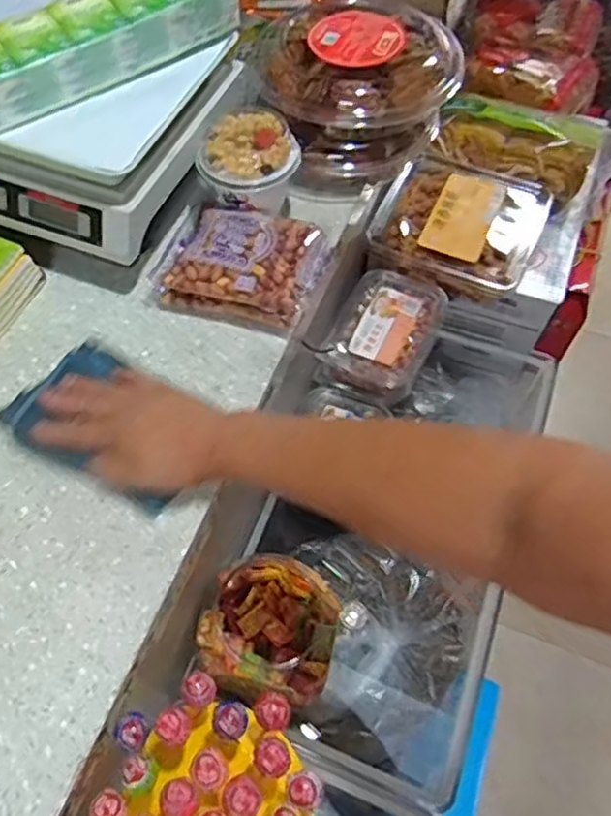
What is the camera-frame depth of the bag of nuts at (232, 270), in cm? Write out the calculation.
Edges: (168, 255), (314, 287)
Physical size parallel to the image plane ~ 13.6 cm
Size in the image = sqrt((314 - 168)**2 + (287 - 255)**2) = 149 px
Focal length ~ 680 px
Depth = focal length * physical size / size in the image = 680 * 13.6 / 149 = 62.1 cm
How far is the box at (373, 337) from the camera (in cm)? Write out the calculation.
Edges: (410, 279), (354, 388)
Physical size parallel to the image plane ~ 15.8 cm
Size in the image = sqrt((410 - 354)**2 + (388 - 279)**2) = 123 px
Depth = focal length * physical size / size in the image = 680 * 15.8 / 123 = 87.3 cm
